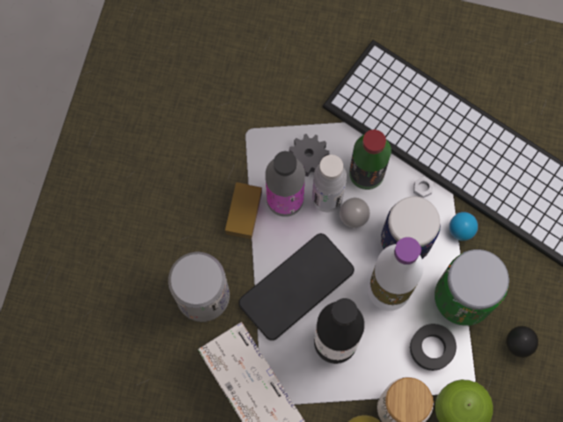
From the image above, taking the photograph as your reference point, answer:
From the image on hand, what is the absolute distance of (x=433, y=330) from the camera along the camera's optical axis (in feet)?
4.588

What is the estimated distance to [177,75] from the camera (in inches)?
60.18

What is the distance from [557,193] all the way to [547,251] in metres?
0.087

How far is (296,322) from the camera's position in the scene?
1.415 metres

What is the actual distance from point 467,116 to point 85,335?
2.054 feet

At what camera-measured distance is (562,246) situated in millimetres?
1434

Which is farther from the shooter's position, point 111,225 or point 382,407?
point 111,225

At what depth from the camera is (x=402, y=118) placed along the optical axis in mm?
1489

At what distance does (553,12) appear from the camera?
8.262 feet

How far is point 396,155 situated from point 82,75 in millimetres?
480

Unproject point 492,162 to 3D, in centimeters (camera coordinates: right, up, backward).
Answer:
(30.1, 7.0, -147.0)

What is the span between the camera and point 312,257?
1439 millimetres

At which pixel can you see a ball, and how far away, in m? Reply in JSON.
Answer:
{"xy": [354, 212], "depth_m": 1.422}

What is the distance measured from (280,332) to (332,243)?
0.477 ft

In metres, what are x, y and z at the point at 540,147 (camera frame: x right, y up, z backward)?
(0.373, 0.092, -1.481)

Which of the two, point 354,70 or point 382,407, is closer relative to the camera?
point 382,407

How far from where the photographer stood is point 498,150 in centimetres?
147.5
